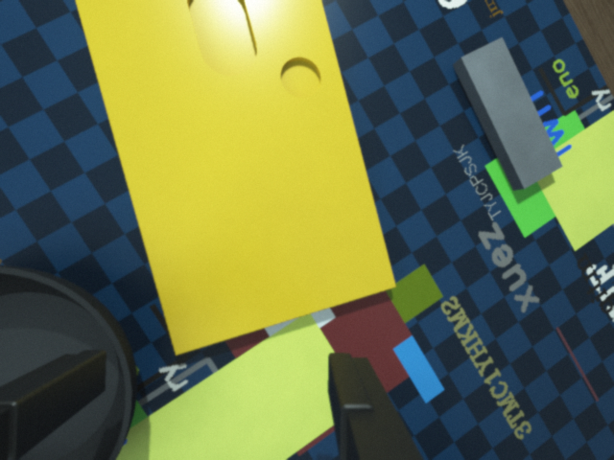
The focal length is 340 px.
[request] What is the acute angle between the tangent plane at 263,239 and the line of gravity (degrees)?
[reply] about 90°
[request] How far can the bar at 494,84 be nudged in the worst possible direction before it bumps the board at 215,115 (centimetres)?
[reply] about 7.3 cm
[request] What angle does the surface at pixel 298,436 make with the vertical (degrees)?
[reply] about 90°
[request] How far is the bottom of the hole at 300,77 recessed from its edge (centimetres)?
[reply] about 0.4 cm
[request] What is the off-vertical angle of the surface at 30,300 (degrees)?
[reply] about 90°
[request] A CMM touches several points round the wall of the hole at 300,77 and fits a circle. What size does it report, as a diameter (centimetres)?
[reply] about 2.2 cm
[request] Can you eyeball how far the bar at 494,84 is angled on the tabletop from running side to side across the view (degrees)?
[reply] about 62°
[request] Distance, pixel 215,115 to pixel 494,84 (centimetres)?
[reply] about 16.3 cm
